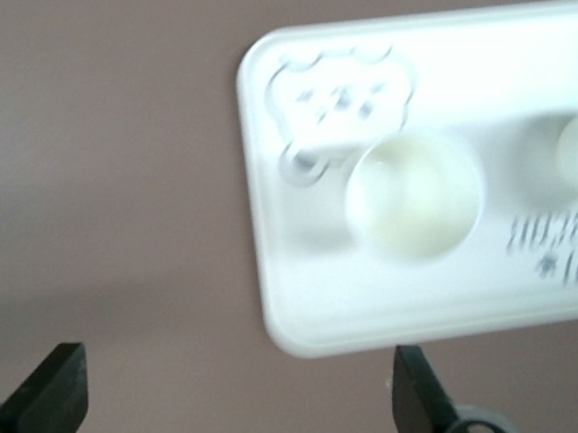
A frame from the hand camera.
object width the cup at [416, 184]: 3.6 inches
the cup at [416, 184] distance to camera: 14.5 inches
